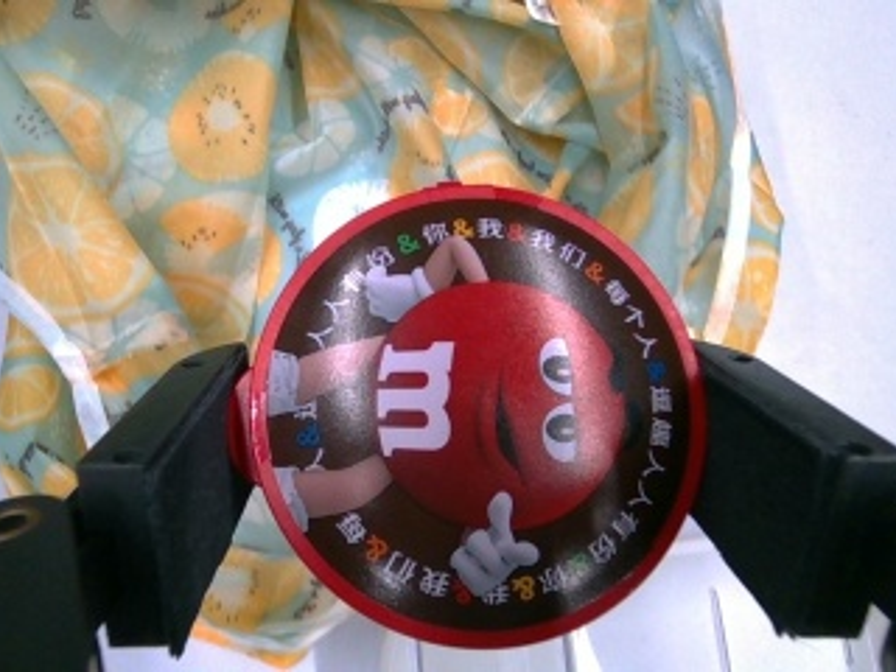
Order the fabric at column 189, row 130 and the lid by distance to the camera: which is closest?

lid

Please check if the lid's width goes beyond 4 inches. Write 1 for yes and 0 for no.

0

